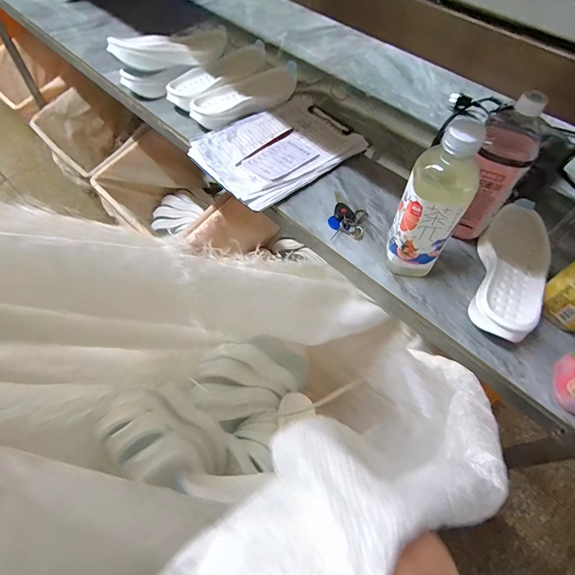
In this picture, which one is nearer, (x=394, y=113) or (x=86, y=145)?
(x=394, y=113)

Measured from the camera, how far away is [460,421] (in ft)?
1.063

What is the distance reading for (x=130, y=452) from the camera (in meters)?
0.468

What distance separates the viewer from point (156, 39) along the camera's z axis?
0.761 m

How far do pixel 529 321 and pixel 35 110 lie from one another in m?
1.996

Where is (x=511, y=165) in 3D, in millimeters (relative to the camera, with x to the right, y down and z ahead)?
(299, -164, 471)

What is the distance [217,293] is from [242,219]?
2.775 feet

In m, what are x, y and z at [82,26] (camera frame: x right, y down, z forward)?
(-0.586, -0.745, 1.006)

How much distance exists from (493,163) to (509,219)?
6.40 inches

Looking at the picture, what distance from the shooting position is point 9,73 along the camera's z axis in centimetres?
175.4

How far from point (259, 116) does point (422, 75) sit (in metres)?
0.441

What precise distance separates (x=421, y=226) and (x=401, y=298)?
0.132 metres

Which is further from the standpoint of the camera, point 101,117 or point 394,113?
point 101,117

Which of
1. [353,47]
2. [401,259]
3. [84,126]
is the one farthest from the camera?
[84,126]

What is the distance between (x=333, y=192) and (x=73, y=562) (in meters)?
0.595

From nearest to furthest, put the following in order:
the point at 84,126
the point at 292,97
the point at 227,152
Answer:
1. the point at 227,152
2. the point at 292,97
3. the point at 84,126

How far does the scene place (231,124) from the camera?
2.385 ft

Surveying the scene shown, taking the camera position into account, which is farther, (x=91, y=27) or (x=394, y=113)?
(x=91, y=27)

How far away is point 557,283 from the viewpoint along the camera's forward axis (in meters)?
0.484

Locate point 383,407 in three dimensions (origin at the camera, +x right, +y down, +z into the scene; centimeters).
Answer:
(21.4, 26.9, 78.8)

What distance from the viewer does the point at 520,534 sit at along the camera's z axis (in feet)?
3.931

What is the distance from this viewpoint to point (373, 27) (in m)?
1.588

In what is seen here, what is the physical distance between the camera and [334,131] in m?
0.734
